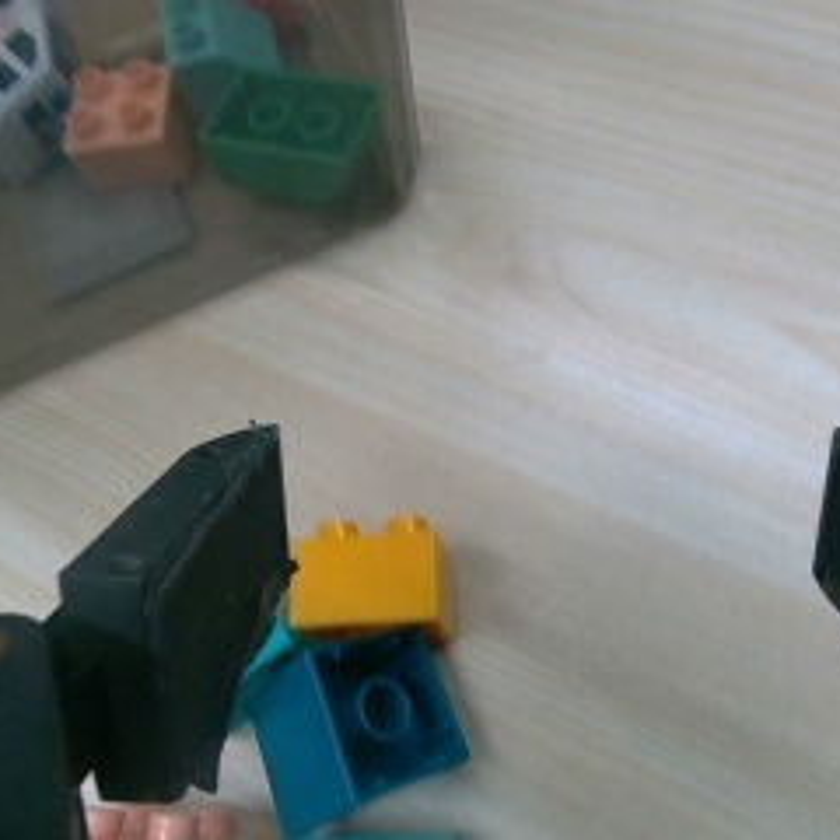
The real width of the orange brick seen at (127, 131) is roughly 2.4 centimetres.
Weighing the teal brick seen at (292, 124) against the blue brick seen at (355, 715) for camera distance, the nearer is the blue brick.
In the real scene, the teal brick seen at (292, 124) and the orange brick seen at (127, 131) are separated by 3.9 centimetres, point to point.
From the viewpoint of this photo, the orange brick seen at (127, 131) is 16.5 centimetres away.
